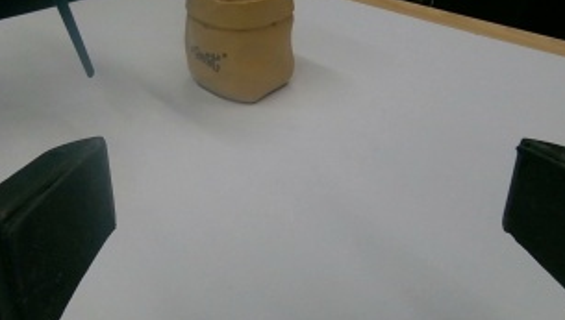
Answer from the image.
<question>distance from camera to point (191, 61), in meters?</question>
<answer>It's 0.299 meters away.</answer>
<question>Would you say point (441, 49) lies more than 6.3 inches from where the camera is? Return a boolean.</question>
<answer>true</answer>
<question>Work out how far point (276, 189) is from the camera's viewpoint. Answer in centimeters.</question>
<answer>Looks like 22.7 centimeters.</answer>
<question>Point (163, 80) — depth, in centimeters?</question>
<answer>The depth is 32.2 centimeters.</answer>
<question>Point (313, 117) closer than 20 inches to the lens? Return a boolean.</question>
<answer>true</answer>
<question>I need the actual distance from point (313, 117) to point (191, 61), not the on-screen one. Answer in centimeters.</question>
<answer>About 10.3 centimeters apart.</answer>
